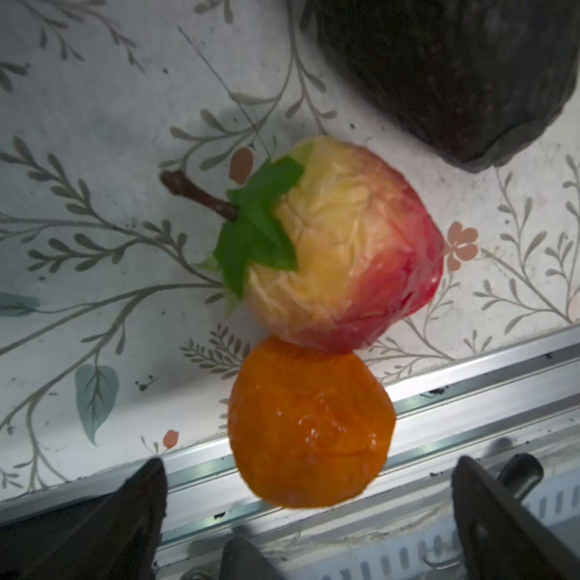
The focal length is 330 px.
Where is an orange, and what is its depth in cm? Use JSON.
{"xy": [308, 422], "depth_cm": 9.0}
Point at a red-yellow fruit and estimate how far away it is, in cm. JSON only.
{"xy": [345, 245], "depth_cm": 7.0}
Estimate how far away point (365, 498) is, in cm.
16.4
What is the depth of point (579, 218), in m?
0.134
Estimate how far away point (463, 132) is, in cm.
8.1
